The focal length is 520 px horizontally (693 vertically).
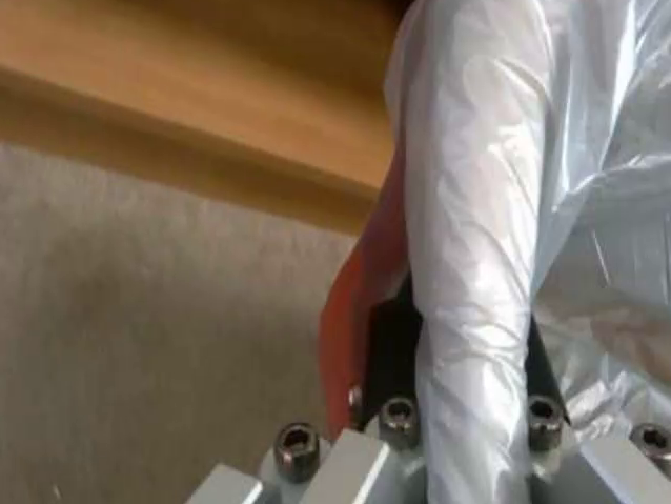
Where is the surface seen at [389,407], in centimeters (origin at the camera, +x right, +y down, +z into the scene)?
(1.1, 2.4, 10.4)

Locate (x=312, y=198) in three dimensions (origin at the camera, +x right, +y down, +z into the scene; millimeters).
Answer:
(-17, -33, 439)

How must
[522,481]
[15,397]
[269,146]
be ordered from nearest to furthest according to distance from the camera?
[522,481]
[15,397]
[269,146]

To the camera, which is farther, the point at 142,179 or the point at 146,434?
the point at 142,179

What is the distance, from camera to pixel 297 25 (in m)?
0.459

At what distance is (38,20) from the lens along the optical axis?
0.362 metres

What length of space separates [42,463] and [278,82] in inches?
10.06

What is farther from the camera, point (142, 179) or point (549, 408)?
point (142, 179)

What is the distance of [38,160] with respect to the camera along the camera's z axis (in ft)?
1.300

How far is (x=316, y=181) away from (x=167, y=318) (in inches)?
5.28

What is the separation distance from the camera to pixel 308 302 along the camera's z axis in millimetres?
431

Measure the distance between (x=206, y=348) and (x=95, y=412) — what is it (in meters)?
0.077

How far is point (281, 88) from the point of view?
1.386 ft

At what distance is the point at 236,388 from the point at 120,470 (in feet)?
0.273

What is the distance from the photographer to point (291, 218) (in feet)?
1.498

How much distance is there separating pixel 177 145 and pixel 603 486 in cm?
36.8

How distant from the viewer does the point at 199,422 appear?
36.1 centimetres

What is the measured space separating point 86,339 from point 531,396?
1.075 ft

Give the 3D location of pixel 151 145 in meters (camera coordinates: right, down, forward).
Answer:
(-0.133, -0.058, 0.397)

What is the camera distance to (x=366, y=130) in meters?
0.440

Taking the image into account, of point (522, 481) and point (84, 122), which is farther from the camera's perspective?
point (84, 122)

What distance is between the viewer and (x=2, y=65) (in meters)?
0.340

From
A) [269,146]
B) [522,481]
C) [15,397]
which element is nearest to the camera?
[522,481]
